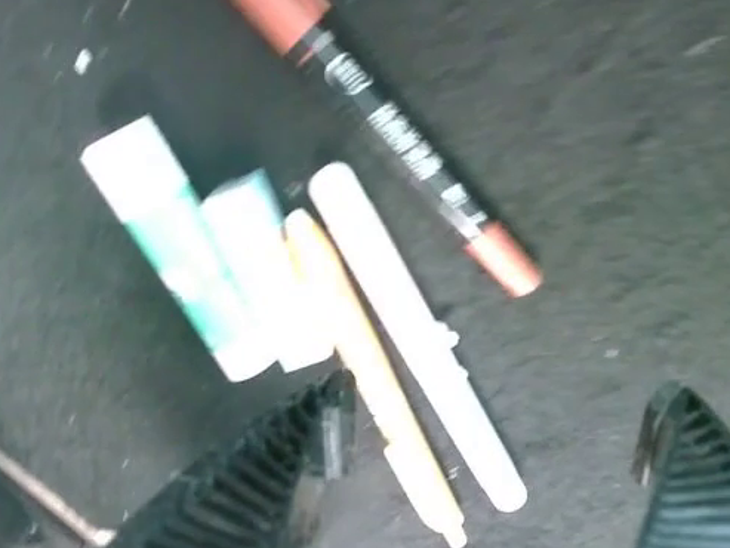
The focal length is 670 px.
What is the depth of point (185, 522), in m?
0.093
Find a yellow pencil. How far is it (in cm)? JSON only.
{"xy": [370, 387], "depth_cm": 23.1}
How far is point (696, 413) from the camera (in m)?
0.112
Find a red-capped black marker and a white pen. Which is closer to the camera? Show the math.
Red-capped black marker: pixel (370, 119), depth ≈ 19.0 cm
White pen: pixel (413, 332), depth ≈ 22.4 cm
Comparison: 19.0 < 22.4
Answer: red-capped black marker
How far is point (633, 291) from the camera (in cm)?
22.1
